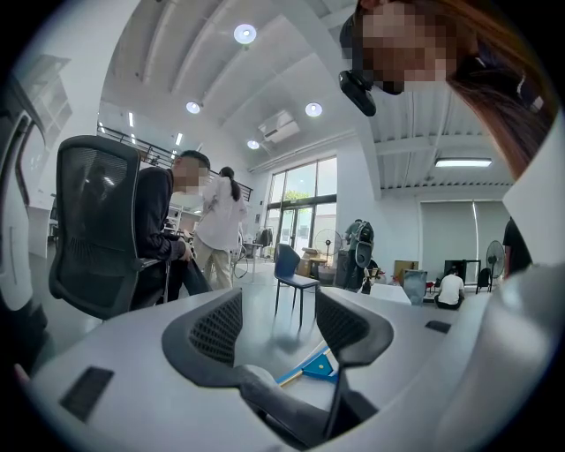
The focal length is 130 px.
Prompt: Camera-to-pixel 351,234 range? Round it.
Response: 2.7 m

Prompt: How far into the scene is pixel 177,214, counting from the camera? Round it.
Response: 5.4 m

Prompt: I want the one farther from the camera, pixel 255,103 or pixel 201,290.
Response: pixel 255,103

